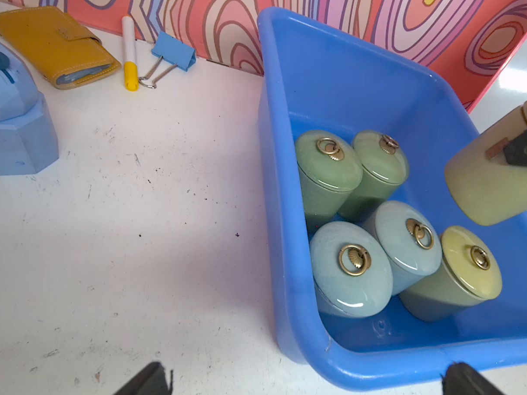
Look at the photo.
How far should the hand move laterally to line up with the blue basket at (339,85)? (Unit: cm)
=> 5.3 cm to the right
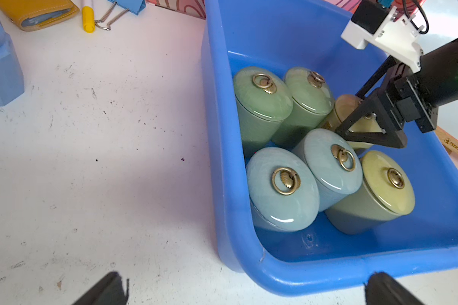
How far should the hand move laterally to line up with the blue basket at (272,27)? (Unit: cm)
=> 4.8 cm to the right
